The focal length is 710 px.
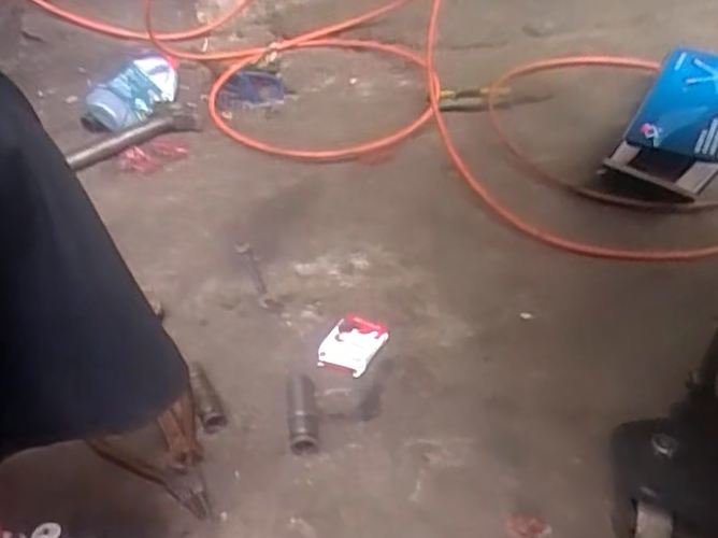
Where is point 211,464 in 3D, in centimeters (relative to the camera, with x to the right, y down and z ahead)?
(-13.1, 17.3, 63.0)

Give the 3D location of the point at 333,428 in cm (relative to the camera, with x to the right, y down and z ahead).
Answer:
(-2.3, 14.8, 65.8)

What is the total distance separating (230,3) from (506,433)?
42.80 inches

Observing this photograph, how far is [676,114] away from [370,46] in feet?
1.788

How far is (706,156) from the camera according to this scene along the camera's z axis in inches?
34.50

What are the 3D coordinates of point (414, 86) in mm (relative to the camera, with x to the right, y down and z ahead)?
(93, -307, 1200)

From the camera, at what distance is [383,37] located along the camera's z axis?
124.3 centimetres

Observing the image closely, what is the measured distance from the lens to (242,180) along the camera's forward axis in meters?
1.013

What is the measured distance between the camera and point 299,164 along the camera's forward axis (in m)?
1.023

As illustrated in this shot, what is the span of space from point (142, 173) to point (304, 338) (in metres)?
0.448

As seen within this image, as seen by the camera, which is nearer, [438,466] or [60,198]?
[60,198]

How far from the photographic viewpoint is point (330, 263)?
2.792 ft

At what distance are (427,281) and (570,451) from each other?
26.4cm

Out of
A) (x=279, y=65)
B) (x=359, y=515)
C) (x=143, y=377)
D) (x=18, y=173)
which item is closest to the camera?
(x=18, y=173)

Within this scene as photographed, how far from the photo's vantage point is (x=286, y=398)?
2.203ft

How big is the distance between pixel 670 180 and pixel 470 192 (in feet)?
0.810

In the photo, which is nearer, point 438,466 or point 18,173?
point 18,173

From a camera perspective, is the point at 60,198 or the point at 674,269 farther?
the point at 674,269

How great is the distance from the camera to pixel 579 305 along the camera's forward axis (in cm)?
77.7

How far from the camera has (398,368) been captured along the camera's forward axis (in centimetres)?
72.5

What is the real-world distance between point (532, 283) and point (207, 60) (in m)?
0.824

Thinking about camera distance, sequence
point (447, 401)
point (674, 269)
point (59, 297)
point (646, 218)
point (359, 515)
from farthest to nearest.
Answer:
point (646, 218)
point (674, 269)
point (447, 401)
point (359, 515)
point (59, 297)

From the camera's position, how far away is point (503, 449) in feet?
2.105
